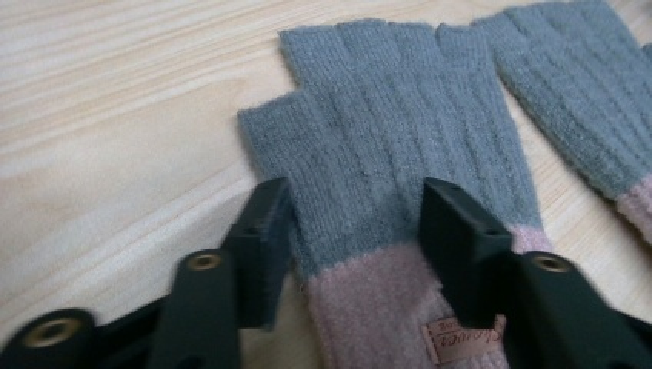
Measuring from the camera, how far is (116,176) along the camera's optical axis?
0.109 meters

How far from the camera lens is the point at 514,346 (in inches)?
2.53

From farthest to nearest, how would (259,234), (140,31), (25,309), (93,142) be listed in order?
(140,31), (93,142), (25,309), (259,234)

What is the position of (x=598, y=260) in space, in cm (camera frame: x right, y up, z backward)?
(10.6, -3.0, -12.9)

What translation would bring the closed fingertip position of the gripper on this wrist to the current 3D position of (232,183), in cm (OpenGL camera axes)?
(-4.2, 0.8, -0.1)

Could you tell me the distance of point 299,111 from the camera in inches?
4.95

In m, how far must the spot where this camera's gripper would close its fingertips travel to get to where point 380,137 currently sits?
0.027

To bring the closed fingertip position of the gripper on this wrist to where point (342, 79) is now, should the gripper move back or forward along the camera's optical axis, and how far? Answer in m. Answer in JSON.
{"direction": "forward", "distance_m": 0.021}

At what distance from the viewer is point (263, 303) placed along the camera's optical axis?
0.068 meters

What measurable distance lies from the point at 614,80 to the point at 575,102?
0.028 m

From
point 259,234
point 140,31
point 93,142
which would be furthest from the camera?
point 140,31

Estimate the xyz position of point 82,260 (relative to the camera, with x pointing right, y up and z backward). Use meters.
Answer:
(-0.072, -0.022, -0.097)

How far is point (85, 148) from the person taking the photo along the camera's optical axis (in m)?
0.110

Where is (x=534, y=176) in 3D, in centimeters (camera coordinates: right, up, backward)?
(8.8, 0.4, -14.0)

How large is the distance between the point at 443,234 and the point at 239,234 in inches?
1.93

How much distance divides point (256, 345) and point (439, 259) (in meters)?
0.058

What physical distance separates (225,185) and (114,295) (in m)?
0.045

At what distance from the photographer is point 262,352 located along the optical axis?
0.317 feet

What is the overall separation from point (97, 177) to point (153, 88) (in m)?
0.038

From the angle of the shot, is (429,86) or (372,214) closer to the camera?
(372,214)

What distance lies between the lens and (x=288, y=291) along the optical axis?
4.11 inches

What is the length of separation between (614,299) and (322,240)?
11.6cm

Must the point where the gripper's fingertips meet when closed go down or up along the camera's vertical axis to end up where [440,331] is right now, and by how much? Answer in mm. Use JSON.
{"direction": "down", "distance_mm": 31}

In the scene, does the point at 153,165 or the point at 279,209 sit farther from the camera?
the point at 153,165

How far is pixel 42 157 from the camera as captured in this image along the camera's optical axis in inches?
4.21

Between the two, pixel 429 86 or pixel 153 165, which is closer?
pixel 153 165

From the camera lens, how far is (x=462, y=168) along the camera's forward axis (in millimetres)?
124
